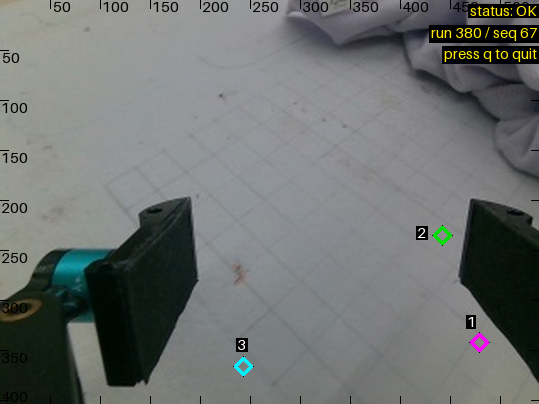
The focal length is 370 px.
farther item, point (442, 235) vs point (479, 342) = Point (442, 235).
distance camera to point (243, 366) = 15.3 cm.
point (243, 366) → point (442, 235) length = 11.8 cm.
